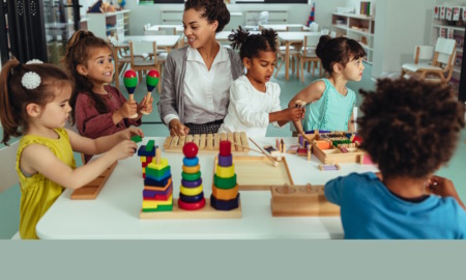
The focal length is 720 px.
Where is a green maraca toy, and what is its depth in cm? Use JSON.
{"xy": [130, 86], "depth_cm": 320.9}
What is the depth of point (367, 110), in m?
2.262
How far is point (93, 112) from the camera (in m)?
3.544
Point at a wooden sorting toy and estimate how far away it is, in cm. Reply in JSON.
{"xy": [208, 142], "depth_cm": 319.3}
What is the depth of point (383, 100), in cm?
222.1
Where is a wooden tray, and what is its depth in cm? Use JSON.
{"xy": [194, 214], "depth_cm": 249.1}
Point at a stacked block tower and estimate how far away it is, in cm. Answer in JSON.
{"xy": [225, 180], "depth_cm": 251.1}
